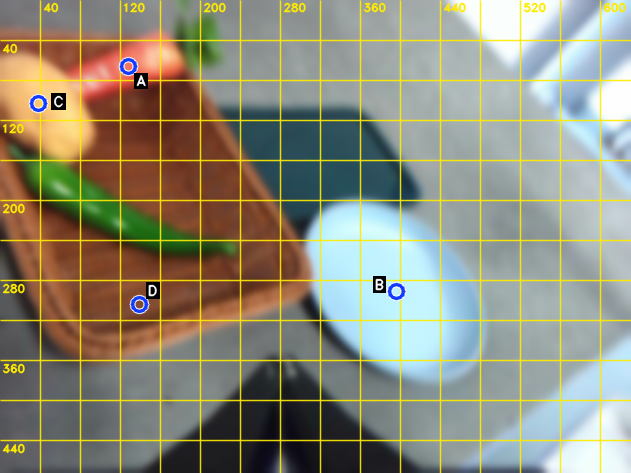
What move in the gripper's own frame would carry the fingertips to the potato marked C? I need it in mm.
Left 171 millimeters, up 55 millimeters and forward 265 millimeters
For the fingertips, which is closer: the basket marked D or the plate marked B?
The basket
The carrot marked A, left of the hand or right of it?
Left
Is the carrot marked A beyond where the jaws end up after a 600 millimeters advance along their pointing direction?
No
